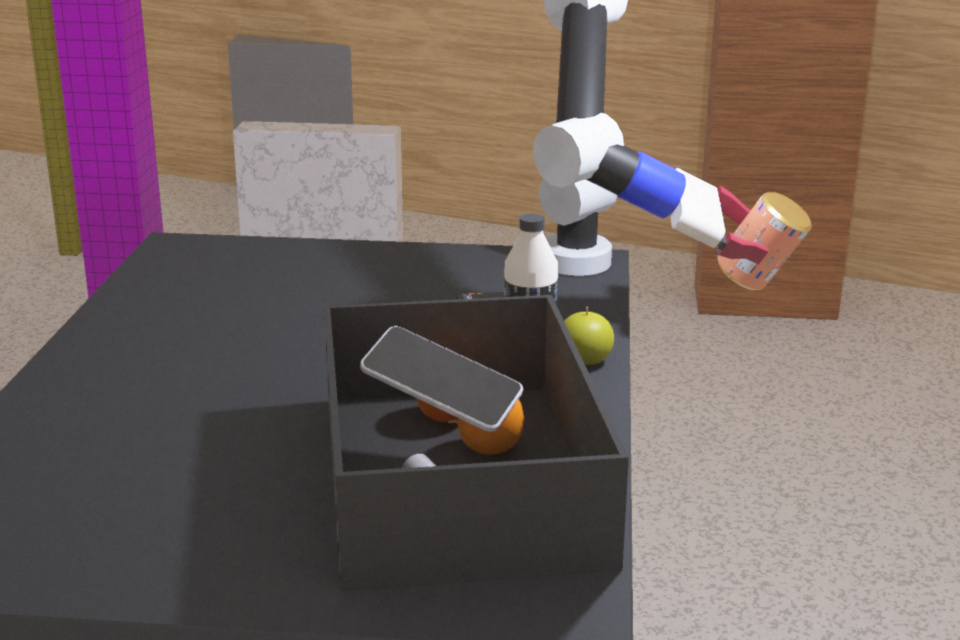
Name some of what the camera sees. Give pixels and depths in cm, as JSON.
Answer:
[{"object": "phone", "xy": [442, 378], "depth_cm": 138.9}]

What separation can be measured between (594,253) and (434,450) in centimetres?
56.0

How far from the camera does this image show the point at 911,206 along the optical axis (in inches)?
155.34

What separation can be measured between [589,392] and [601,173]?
0.413 metres

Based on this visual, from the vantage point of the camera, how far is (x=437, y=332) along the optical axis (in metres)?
1.525

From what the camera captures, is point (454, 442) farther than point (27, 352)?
No

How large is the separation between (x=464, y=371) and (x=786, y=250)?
51.3 cm

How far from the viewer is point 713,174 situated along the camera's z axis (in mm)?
3664

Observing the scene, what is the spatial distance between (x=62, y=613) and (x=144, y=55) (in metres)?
2.035

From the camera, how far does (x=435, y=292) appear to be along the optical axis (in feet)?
6.077

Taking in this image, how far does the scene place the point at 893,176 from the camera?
3935mm

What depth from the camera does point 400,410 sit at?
4.992 feet

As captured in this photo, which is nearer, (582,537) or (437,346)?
(582,537)

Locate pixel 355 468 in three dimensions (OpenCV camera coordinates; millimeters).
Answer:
(-131, 156, 1401)

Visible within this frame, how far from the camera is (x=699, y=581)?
103.27 inches

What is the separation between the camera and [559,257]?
1900 mm

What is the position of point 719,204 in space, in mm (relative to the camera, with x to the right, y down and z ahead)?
(305, -147, 1700)

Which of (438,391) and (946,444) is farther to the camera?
(946,444)
